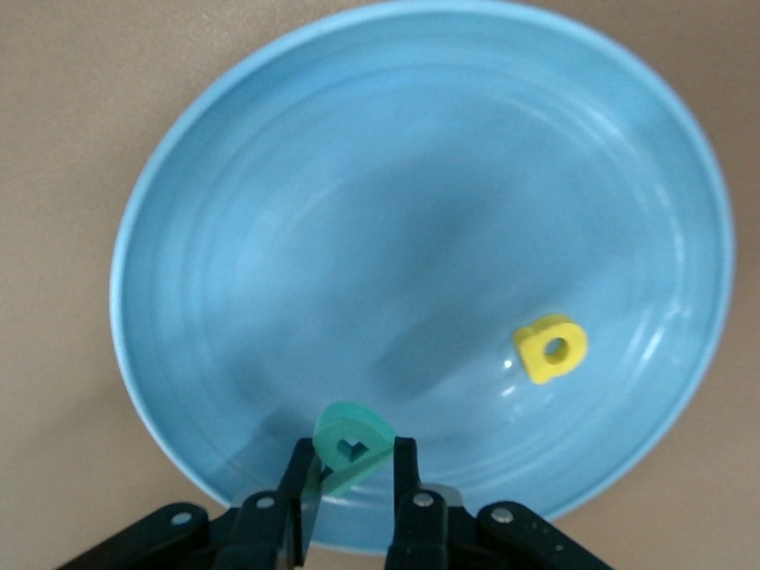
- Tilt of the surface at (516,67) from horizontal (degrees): 44
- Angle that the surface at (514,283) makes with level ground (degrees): 2
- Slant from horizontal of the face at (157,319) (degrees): 43
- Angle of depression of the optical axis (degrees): 66
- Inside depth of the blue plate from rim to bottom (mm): 22
